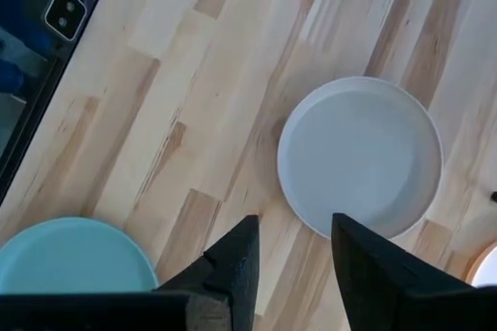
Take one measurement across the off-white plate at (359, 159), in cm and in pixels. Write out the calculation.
Actual span ≈ 19.4 cm
Edge pixels: (278, 156), (441, 158)
Span in the image = √((441 - 278)² + (158 - 156)²) = 163 px
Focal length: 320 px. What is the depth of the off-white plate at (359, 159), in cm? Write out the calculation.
Distance = focal length × actual span / span in the image = 320 × 19.4 / 163 = 38.1 cm
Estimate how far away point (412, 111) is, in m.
0.37
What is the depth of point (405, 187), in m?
0.37
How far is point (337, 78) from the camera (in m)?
0.37
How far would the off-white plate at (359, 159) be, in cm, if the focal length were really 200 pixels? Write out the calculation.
Distance = focal length × actual span / span in the image = 200 × 19.4 / 163 = 23.8 cm
